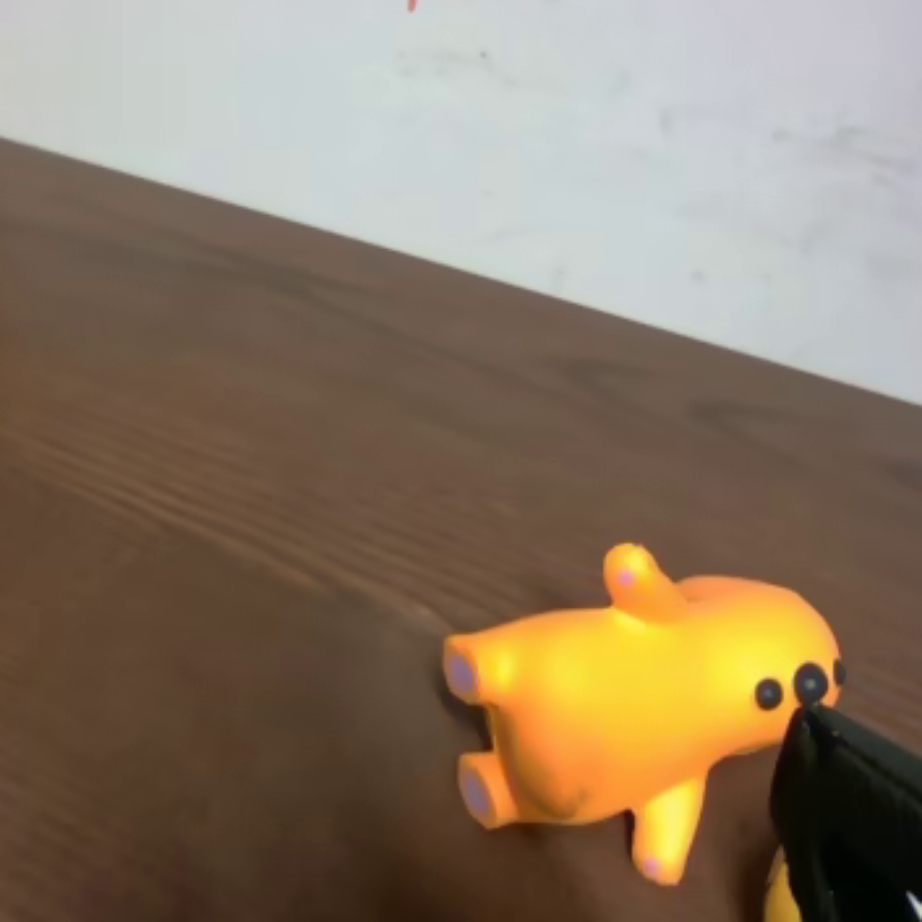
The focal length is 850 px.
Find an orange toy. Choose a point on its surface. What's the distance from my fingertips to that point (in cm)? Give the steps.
Where the fingertips would meet: at (351, 753), depth ≈ 9.5 cm
Orange toy: at (641, 688), depth ≈ 24.5 cm
Ahead = object depth - fingertip depth = 24.5 - 9.5 = 15.0 cm
Right of the fingertips ≈ 8.3 cm
Down from the fingertips ≈ 3.4 cm
Distance = √(ahead² + right² + down²) = √(15.0² + 8.3² + 3.4²) = 17.5 cm
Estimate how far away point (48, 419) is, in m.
0.41
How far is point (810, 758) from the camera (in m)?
0.09
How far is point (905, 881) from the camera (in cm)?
7.3
